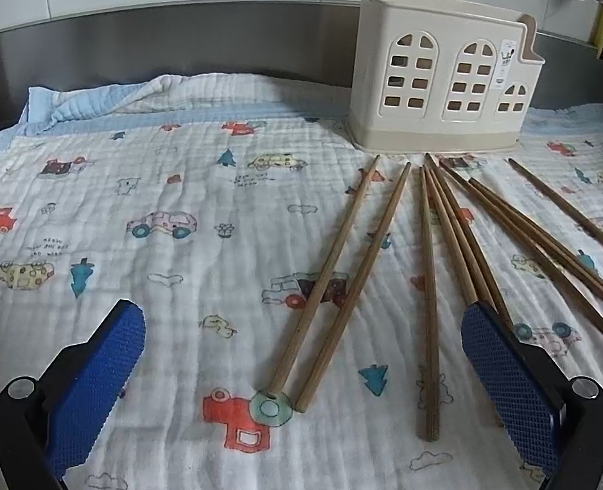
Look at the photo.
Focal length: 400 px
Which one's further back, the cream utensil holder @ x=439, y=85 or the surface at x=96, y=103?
the surface at x=96, y=103
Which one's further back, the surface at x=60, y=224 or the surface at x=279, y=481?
the surface at x=60, y=224
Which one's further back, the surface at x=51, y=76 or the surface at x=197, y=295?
the surface at x=51, y=76
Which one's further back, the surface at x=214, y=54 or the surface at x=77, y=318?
the surface at x=214, y=54
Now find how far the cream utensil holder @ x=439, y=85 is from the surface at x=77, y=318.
approx. 13.1 in
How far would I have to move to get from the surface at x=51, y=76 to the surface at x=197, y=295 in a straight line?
approx. 14.0 in
